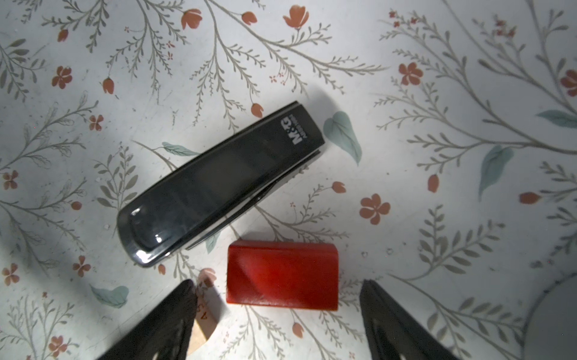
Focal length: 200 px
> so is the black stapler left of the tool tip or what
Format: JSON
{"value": true}
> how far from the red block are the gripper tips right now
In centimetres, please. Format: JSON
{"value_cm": 1.2}
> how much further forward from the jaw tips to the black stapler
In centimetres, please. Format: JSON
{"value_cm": 1.3}
